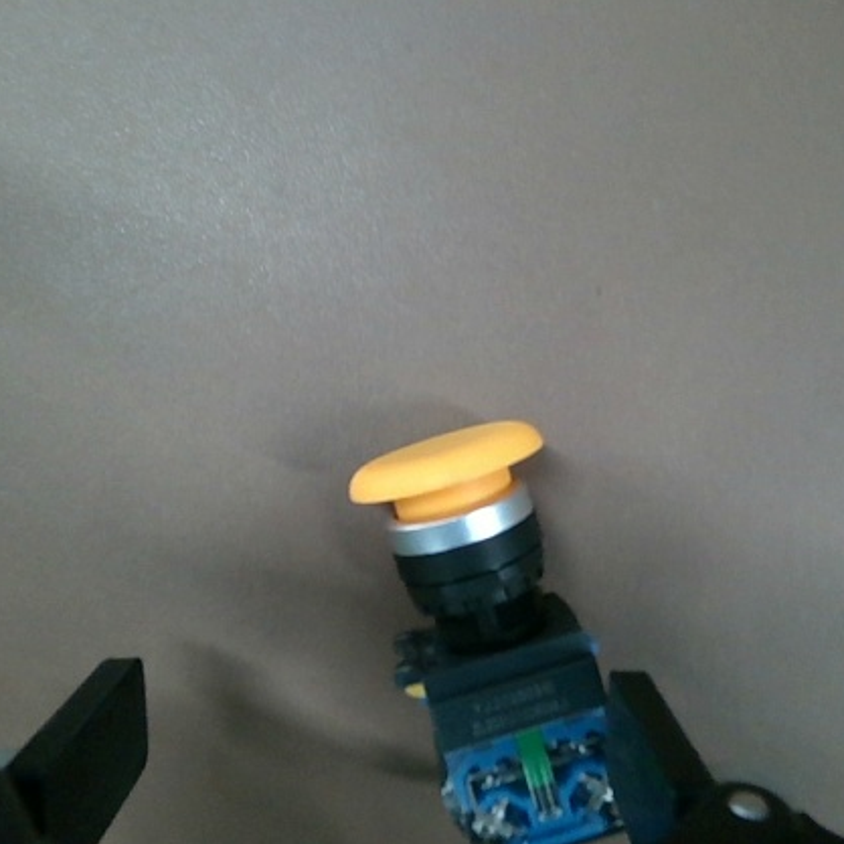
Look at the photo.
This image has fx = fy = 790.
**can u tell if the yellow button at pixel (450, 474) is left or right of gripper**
right

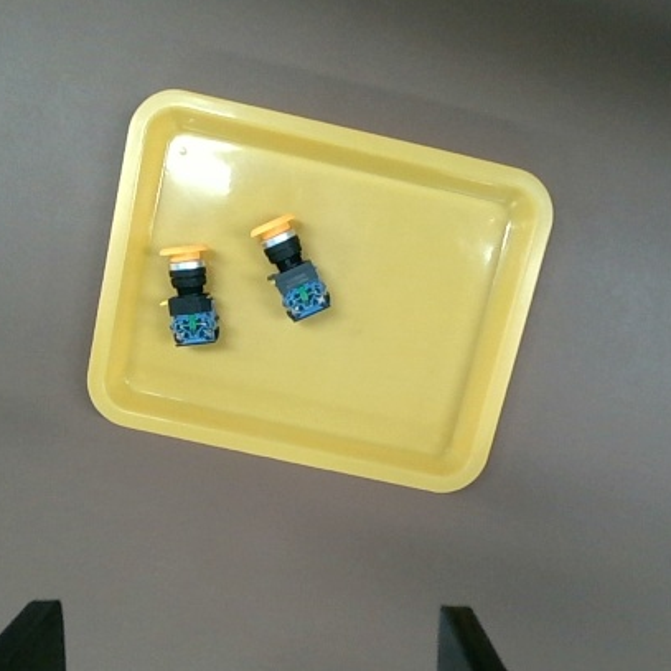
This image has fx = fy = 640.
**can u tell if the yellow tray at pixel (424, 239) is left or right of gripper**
right

